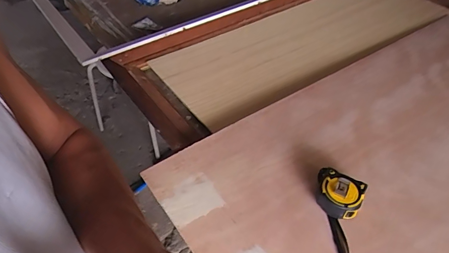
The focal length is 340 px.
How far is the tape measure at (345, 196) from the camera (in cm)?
53.1
